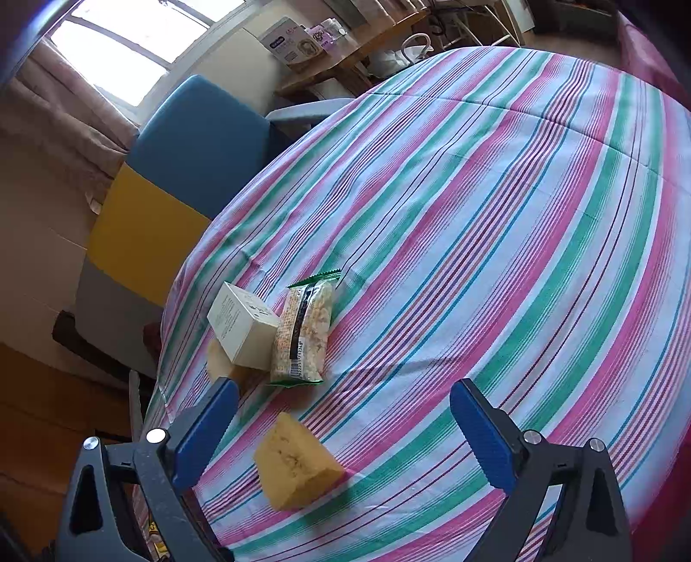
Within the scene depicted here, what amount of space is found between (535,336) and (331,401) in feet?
0.53

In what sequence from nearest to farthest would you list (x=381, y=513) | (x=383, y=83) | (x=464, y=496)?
(x=464, y=496) → (x=381, y=513) → (x=383, y=83)

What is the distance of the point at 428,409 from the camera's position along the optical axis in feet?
0.52

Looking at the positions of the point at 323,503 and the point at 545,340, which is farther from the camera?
the point at 323,503

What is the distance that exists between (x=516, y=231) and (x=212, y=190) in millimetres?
834

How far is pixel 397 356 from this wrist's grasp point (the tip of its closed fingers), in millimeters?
70

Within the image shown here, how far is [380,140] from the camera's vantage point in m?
0.28

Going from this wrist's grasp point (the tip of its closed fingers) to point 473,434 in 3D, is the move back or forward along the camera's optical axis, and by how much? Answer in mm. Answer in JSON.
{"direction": "back", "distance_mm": 45}

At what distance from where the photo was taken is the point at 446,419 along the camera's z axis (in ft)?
0.49

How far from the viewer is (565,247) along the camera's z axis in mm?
131

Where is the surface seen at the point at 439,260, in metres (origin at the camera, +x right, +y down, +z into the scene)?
(0.074, -0.032, 0.192)

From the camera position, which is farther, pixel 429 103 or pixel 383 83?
pixel 383 83

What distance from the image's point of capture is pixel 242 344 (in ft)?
0.74

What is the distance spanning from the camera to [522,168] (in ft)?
0.54

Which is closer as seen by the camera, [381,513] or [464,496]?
[464,496]

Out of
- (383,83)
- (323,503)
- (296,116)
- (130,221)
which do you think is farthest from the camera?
(130,221)

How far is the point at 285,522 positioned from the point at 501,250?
29.8 centimetres

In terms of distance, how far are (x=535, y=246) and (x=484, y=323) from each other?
0.07 m

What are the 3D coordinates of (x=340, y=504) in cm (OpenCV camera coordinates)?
(-0.2, 15.9, 16.5)

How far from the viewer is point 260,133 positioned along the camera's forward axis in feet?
2.27

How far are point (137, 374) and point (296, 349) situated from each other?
1121 millimetres

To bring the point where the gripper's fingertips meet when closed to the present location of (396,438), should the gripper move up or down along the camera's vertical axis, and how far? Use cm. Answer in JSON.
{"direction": "down", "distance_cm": 5.8}

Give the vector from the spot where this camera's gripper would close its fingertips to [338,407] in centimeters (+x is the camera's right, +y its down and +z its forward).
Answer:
(-0.5, 4.8, 7.3)

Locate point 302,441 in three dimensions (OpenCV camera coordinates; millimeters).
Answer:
(-31, 104, 178)

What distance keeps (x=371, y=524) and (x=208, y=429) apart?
0.15 metres

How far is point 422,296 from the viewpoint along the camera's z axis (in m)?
0.19

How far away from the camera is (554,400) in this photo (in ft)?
0.36
